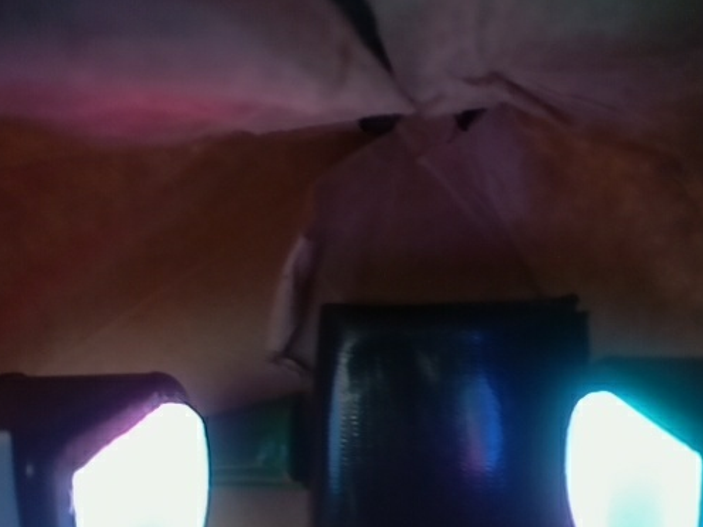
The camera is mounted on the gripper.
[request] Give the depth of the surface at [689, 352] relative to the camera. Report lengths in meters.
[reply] 0.087 m
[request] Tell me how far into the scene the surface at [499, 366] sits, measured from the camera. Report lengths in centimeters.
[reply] 7.8 cm
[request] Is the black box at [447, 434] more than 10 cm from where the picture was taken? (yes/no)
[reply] no
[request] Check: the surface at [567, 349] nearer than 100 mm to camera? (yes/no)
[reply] yes
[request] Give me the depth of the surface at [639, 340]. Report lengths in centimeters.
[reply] 9.2 cm
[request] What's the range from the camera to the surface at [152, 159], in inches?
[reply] 4.3 in
